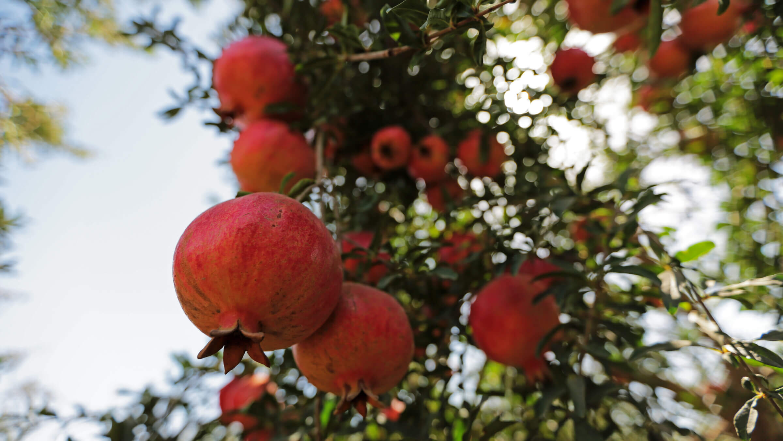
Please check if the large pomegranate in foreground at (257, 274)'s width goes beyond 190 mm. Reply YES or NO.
NO
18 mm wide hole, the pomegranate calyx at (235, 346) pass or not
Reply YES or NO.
NO
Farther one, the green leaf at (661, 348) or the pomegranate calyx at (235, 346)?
the green leaf
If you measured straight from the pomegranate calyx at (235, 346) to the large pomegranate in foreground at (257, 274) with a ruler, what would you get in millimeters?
42 mm
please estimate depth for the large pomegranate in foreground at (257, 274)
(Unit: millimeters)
261 mm
